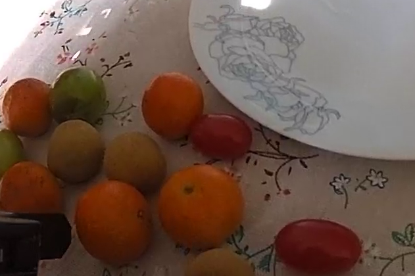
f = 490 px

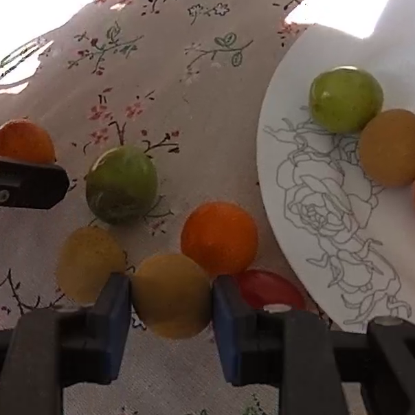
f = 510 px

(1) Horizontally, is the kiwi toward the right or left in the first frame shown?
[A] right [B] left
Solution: B
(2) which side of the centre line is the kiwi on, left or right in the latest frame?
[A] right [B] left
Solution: A
